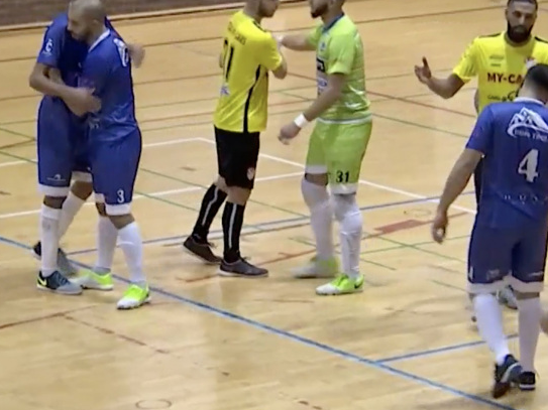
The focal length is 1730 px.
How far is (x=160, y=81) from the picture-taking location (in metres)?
17.7

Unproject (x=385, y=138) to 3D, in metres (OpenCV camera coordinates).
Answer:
(0.98, -0.59, 15.34)

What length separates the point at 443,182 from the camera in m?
13.8

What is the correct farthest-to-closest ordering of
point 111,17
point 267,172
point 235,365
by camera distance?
1. point 111,17
2. point 267,172
3. point 235,365

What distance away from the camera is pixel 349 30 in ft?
35.1

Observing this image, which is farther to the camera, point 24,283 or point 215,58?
point 215,58

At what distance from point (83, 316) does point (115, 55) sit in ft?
5.25

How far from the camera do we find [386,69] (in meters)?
18.4

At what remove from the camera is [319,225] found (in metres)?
11.2

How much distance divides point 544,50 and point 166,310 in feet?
9.20

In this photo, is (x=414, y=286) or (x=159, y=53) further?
(x=159, y=53)

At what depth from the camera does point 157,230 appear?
40.9 feet

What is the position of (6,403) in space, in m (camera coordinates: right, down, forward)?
(-1.41, 1.05, 9.13)

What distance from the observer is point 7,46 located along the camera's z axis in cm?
1952

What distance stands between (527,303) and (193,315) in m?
2.31

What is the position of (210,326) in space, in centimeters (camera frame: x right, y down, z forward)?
(-38, 73, 1037)

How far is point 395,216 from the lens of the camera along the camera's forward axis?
42.2 ft

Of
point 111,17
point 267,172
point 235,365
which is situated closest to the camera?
point 235,365

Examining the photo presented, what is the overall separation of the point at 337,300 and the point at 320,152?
942 mm

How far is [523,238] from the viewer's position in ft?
29.7

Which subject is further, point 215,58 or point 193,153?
point 215,58

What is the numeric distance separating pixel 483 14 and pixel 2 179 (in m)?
9.36

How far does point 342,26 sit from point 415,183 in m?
3.28
